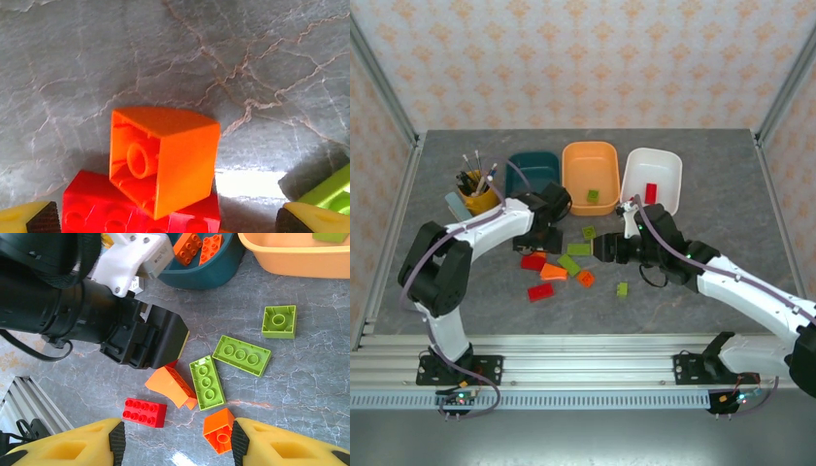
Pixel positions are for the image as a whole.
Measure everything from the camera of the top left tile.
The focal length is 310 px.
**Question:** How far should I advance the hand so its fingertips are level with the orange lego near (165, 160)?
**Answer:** 15 mm

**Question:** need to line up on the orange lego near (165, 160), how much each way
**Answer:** Left: 1 mm, up: 10 mm

